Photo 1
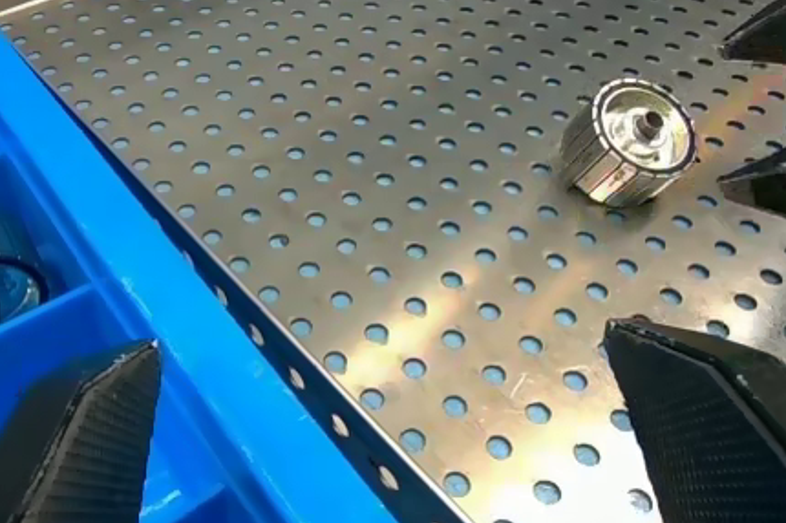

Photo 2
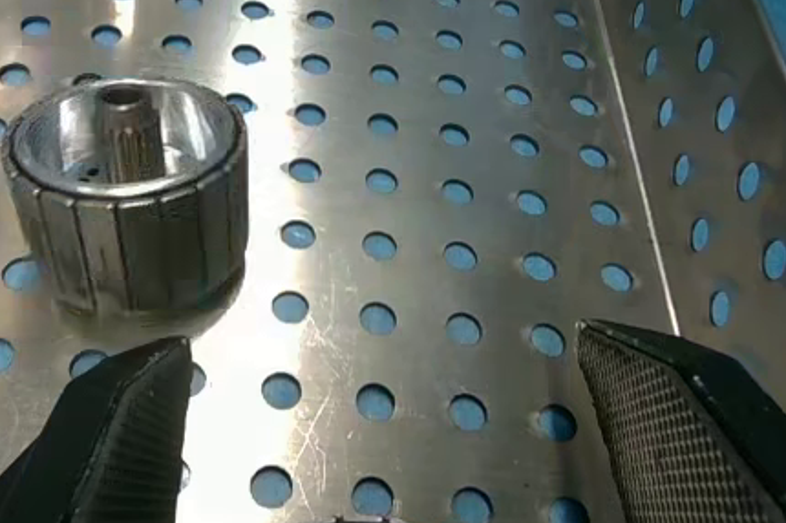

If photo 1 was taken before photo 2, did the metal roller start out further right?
yes

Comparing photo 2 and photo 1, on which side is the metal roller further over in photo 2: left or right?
left

